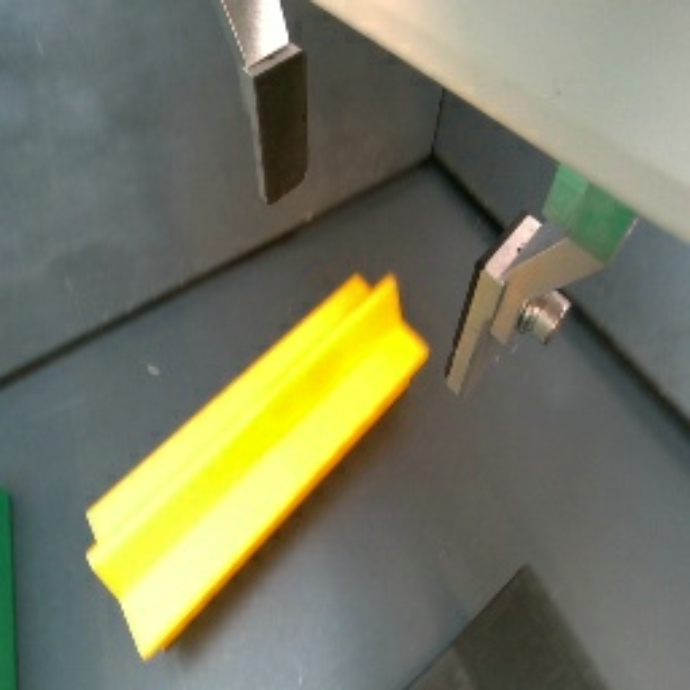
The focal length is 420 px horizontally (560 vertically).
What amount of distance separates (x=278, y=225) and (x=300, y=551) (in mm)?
161

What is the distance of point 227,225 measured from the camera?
0.27 m

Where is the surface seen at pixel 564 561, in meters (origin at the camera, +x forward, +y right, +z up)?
(0.189, 0.103, -0.073)

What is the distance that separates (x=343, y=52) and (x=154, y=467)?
0.762 ft

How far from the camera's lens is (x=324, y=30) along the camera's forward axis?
11.02 inches

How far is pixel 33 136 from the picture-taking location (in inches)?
9.14

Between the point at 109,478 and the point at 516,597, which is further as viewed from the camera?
the point at 109,478

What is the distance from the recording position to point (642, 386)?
226mm

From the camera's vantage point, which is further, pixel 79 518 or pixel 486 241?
pixel 486 241

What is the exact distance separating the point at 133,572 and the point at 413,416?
14.1 centimetres

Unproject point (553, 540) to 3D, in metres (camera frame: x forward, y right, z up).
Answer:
(0.194, 0.100, -0.067)

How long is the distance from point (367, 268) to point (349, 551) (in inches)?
5.46

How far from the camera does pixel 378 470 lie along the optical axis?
0.21 meters

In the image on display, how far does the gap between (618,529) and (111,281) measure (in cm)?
28.8

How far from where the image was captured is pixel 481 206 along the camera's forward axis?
29.2 centimetres

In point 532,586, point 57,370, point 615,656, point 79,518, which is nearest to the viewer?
point 532,586

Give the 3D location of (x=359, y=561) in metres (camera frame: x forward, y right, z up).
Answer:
(0.193, 0.011, -0.073)

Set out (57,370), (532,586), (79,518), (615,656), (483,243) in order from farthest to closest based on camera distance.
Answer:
(483,243) > (57,370) > (79,518) > (615,656) > (532,586)

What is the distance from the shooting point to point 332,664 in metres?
0.17

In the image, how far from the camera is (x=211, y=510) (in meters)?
0.17

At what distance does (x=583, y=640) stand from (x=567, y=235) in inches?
5.65

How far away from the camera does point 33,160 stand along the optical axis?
0.23 metres
